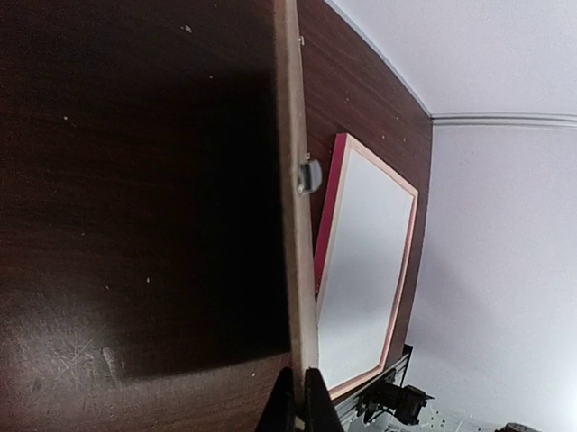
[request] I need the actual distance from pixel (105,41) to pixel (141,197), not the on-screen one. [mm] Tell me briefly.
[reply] The vector from pixel (105,41) to pixel (141,197) has a length of 138 millimetres.
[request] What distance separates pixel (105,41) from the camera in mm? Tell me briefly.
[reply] From the viewpoint of this photo, pixel (105,41) is 182 millimetres away.
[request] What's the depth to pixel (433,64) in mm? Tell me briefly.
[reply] Seen from the camera, pixel (433,64) lies at a depth of 551 millimetres.
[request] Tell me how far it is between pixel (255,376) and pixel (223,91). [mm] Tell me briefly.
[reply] Going straight from pixel (255,376) to pixel (223,91) covers 340 millimetres.
